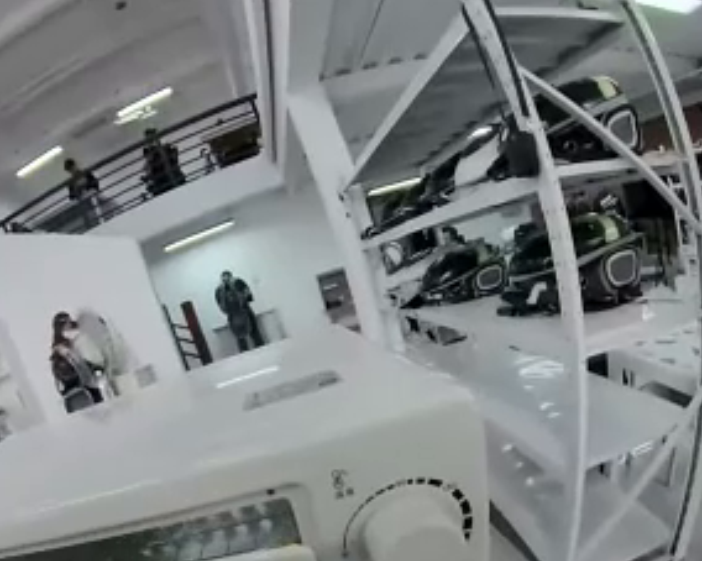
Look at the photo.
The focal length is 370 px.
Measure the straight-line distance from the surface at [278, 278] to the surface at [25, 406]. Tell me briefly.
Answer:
About 12.5 ft apart.
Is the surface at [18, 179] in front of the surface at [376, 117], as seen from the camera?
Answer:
no
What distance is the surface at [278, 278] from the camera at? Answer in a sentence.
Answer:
The depth is 18.3 ft.
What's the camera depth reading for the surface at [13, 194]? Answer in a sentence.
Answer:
The depth is 16.1 ft.
